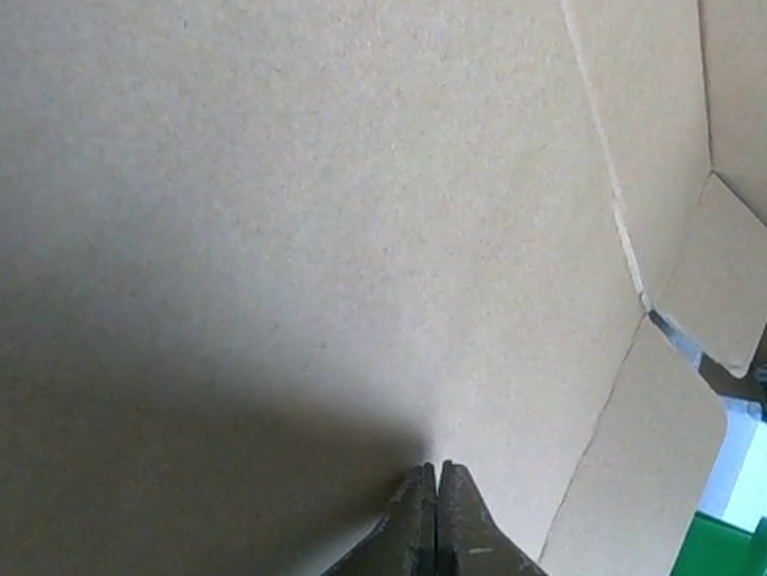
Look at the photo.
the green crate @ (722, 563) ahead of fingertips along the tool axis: 9 cm
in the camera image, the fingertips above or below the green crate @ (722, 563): above
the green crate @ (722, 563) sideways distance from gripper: 13 cm right
